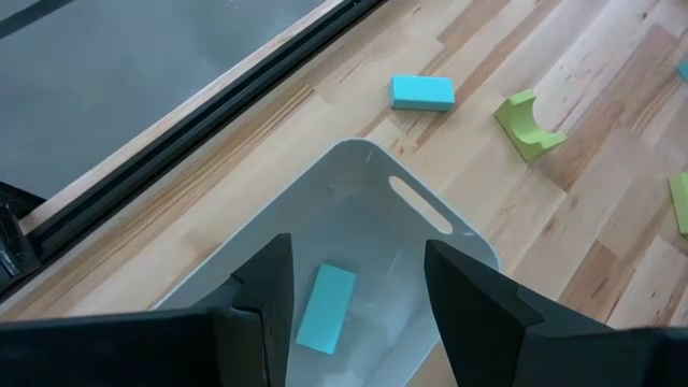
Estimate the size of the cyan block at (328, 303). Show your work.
Real size ≈ 6.0 cm
Edge pixels: (313, 348), (340, 269)
Apparent size = √((340 - 313)² + (348 - 269)²) = 83 px
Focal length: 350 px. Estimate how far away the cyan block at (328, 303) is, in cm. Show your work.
Depth = focal length × real size / apparent size = 350 × 6.0 / 83 = 25.3 cm
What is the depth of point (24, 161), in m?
1.137
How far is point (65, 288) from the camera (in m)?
0.256
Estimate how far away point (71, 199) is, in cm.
26.9
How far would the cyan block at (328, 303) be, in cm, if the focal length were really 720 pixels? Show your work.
Depth = focal length × real size / apparent size = 720 × 6.0 / 83 = 52.0 cm
